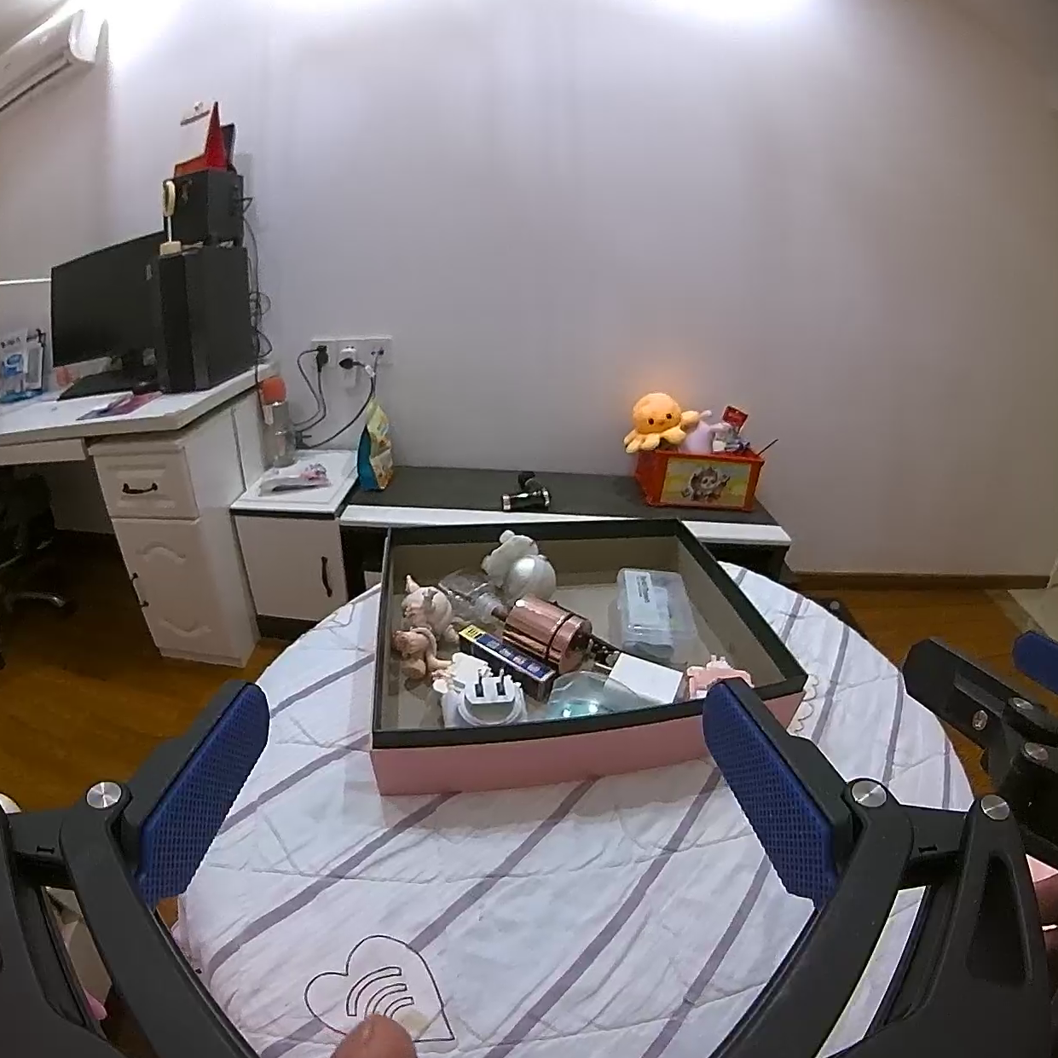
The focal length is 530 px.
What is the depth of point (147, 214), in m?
1.214
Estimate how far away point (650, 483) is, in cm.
138.8
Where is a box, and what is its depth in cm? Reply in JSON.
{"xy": [671, 479], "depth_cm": 133.6}
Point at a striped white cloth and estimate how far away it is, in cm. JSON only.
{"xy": [604, 925], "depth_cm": 20.7}
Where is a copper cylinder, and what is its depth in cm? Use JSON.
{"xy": [543, 629], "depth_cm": 36.4}
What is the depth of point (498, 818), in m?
0.272
